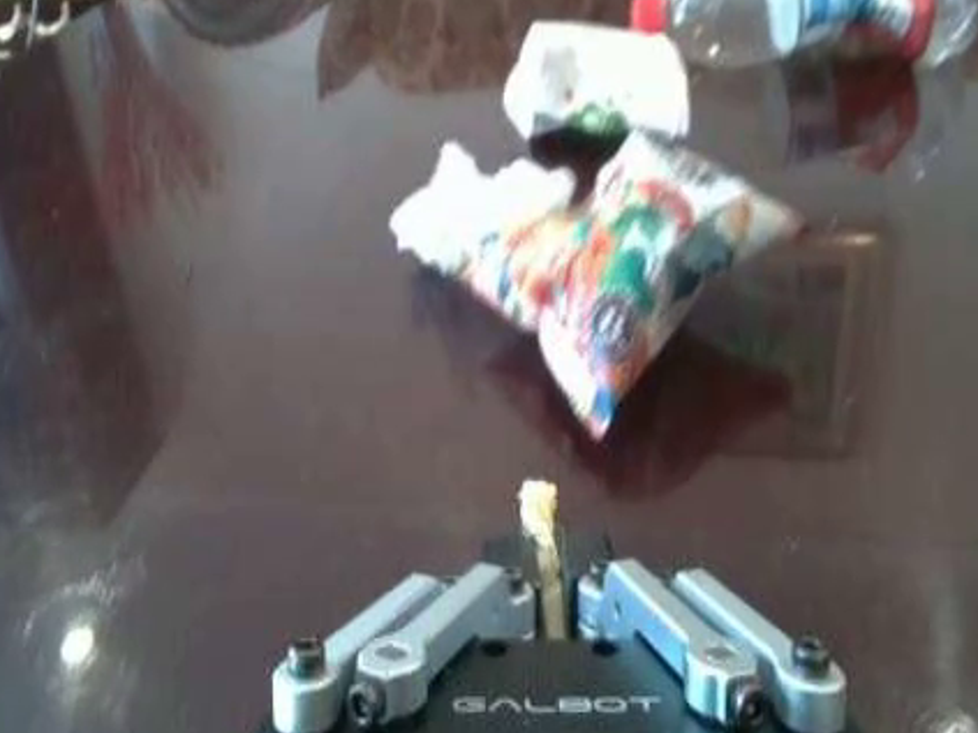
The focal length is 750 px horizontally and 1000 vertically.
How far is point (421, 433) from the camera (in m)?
0.296
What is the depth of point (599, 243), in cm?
28.9
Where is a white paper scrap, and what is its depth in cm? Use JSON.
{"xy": [597, 84], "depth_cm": 44.6}
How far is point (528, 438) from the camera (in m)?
0.286
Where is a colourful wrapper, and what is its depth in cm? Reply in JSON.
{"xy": [636, 262], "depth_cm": 27.9}
